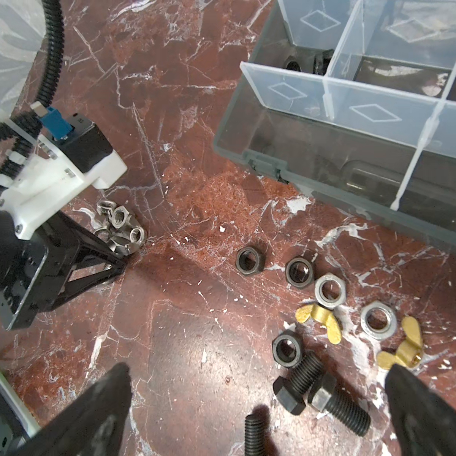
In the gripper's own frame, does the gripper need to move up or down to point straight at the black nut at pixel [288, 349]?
down
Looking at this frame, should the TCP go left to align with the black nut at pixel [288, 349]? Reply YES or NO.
NO
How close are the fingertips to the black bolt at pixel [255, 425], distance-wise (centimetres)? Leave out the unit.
14.2
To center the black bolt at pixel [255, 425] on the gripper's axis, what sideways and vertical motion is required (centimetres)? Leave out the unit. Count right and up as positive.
[0.2, -13.2]
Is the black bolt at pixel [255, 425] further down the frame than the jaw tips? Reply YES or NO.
YES
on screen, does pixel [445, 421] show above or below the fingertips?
below
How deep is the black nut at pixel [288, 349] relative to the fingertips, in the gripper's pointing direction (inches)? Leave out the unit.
3.4
